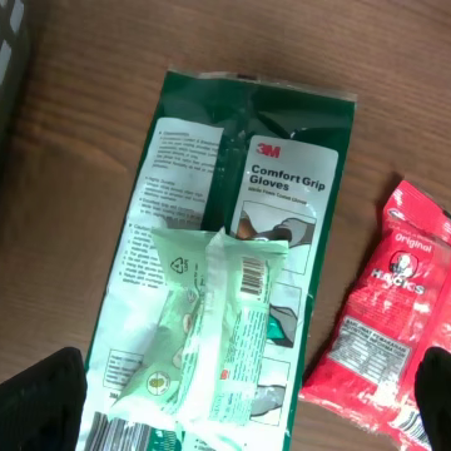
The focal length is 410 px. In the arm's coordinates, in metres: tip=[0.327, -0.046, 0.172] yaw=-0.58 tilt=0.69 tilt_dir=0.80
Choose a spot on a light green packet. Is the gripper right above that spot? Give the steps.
Light green packet: at (189, 390)
Where the gripper would land: (207, 340)
Gap right in the picture: about -0.009 m
Gap up in the picture: about -0.026 m
Picture right, in the arm's axes = (cos(yaw), sin(yaw)) = (cos(-0.58), sin(-0.58)) = (0.836, -0.548)
Picture up, in the arm's axes = (-sin(yaw), cos(yaw)) = (0.548, 0.836)
Move = gap right * picture right + gap up * picture up = -0.009 * (0.836, -0.548) + (-0.026) * (0.548, 0.836) = (-0.022, -0.017) m
Goal = tip + move = (0.327, -0.046) + (-0.022, -0.017) = (0.305, -0.063) m
Distance to move = sqrt((-0.022)^2 + (-0.017)^2) = 0.028 m
Lined up (within 0.02 m)? 0.028 >= 0.02, so no
